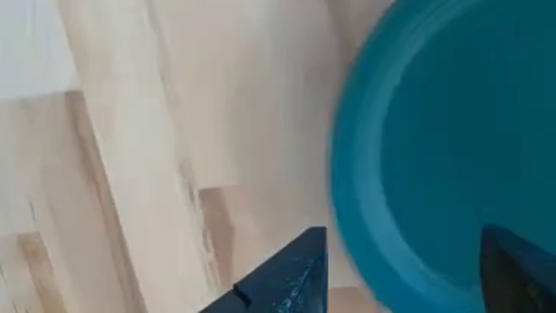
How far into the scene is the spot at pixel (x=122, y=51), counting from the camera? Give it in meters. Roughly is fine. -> 0.24 meters
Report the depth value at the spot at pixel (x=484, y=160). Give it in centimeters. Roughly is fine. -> 21 centimeters
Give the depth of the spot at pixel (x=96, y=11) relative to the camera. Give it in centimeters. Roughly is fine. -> 24 centimeters
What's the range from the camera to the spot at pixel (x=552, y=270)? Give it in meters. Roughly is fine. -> 0.07 meters
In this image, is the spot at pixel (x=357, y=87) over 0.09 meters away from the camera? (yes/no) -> yes
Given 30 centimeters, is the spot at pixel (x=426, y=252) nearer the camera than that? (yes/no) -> yes
